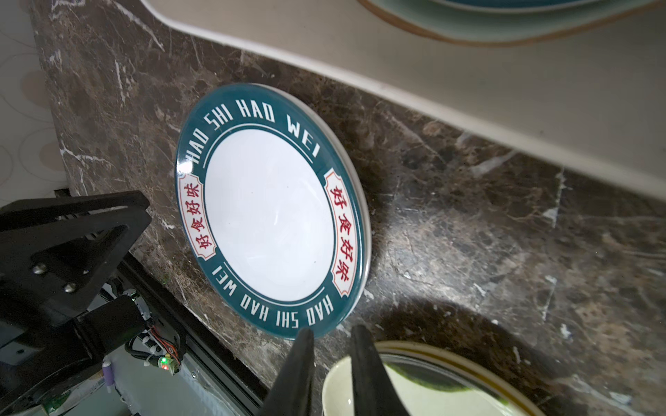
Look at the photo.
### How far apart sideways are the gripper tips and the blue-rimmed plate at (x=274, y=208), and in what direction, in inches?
1.7 inches left

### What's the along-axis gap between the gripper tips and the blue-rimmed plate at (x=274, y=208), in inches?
approximately 3.8 inches

